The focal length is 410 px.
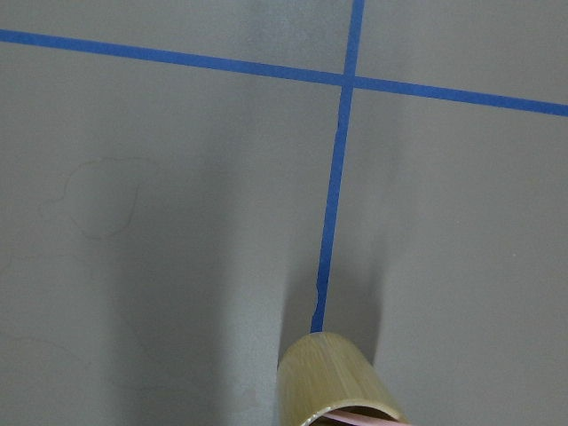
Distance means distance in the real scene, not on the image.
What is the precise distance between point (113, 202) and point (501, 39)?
36.8cm

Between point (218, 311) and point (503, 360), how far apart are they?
255 millimetres

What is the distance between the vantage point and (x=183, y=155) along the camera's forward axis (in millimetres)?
353

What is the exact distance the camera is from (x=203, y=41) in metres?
0.35

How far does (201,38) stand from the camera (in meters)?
0.35

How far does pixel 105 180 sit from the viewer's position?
35.1 centimetres

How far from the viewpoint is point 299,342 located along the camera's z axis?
348mm

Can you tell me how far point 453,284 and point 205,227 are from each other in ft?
0.73

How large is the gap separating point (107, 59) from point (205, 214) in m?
0.16

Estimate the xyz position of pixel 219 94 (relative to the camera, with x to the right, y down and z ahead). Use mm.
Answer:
(-56, -101, 354)

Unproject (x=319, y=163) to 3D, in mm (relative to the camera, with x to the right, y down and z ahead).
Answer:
(30, -42, 357)

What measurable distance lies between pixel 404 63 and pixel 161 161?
22.8 centimetres

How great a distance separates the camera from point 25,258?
13.77 inches

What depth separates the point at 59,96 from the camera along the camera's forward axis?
350mm

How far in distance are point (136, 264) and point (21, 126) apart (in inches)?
6.02

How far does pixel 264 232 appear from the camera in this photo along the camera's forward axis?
0.36 m

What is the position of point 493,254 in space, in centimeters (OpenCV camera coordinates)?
(18.4, 3.8, 36.2)

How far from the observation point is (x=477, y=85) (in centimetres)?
36.1
